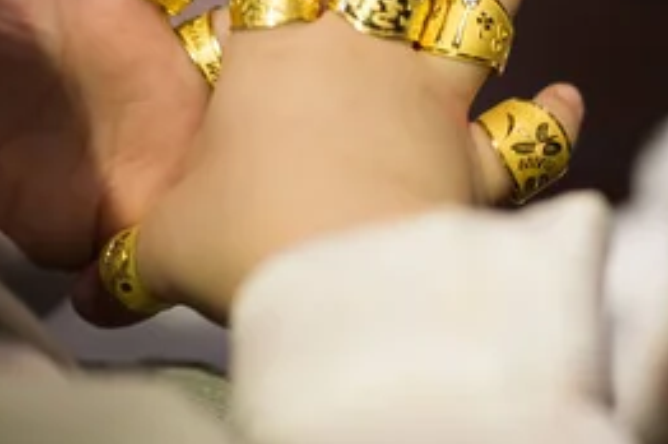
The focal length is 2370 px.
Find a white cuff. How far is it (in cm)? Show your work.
Pixel: (424, 317)
Edge pixels: (233, 361), (600, 279)
Size in the image = √((600 − 233)² + (361 − 279)²) = 376 px
True size ≈ 5.9 cm
Depth = focal length × true size / size in the image = 2370 × 5.9 / 376 = 37.2 cm
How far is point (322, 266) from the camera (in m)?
0.37
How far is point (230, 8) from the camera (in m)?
0.39
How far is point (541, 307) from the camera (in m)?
0.37
